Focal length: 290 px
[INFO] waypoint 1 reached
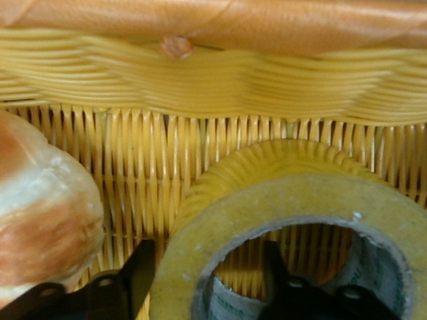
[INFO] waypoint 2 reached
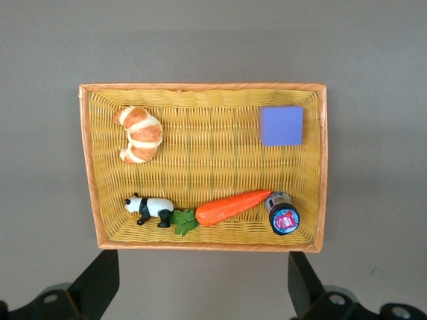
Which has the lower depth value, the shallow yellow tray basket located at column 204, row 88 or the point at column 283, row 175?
The shallow yellow tray basket located at column 204, row 88
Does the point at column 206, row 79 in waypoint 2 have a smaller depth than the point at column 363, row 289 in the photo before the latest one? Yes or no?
No
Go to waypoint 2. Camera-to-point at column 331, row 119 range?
51.7 cm
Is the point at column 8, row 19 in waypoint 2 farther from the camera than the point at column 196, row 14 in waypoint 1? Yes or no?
Yes
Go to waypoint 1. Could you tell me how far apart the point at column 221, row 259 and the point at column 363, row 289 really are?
5.4 cm
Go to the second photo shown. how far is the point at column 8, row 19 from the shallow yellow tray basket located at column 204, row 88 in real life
37.5 cm
